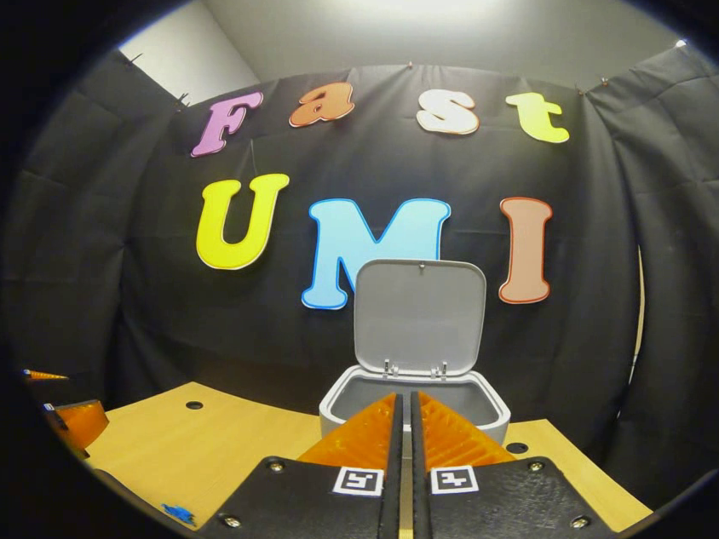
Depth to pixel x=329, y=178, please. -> Approximately 68.9 cm.
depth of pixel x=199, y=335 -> That's 71.8 cm.
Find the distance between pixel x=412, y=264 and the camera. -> 37.5 cm from the camera.
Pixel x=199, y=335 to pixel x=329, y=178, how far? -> My estimate is 65.1 cm.
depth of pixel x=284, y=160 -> Approximately 72.0 cm.
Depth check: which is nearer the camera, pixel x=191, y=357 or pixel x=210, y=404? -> Pixel x=210, y=404, by the look of it.
